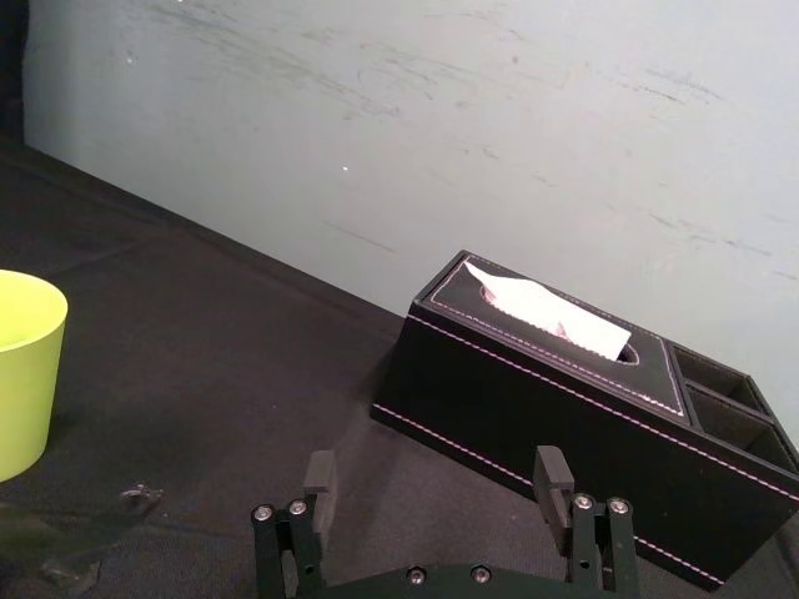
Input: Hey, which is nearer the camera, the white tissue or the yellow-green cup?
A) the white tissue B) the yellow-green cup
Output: B
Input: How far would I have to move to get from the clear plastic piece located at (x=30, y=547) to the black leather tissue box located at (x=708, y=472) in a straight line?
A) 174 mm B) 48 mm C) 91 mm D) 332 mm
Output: D
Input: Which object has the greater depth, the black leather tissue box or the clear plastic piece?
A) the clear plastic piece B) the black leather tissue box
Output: B
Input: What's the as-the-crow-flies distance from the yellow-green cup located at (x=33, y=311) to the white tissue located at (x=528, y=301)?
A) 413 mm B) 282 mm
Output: B
